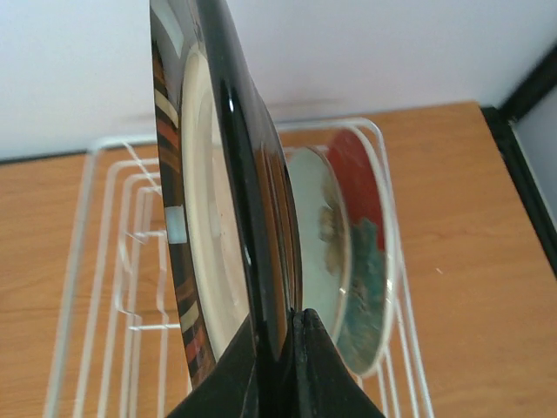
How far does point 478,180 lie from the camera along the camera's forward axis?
0.453 metres

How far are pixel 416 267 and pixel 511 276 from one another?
113mm

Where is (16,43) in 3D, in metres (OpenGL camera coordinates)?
(-0.264, 0.166, -0.340)

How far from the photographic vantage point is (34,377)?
38.3 cm

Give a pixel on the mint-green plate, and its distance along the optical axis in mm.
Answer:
(326, 235), 293 mm

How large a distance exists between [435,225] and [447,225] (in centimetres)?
1.6

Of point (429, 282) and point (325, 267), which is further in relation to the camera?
point (429, 282)

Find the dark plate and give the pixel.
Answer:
(172, 261)

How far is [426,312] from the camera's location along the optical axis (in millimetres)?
394

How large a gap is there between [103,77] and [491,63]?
1.584ft

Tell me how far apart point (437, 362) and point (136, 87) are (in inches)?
18.60

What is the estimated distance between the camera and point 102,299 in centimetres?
41.4

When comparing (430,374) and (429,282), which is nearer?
(430,374)

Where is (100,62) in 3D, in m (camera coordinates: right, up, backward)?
(-0.196, 0.160, -0.371)

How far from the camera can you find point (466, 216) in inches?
17.12

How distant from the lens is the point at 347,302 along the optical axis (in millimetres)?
238

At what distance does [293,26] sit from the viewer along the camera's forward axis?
35.5 centimetres

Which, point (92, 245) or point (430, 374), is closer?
point (430, 374)

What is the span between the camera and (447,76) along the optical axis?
1.472ft
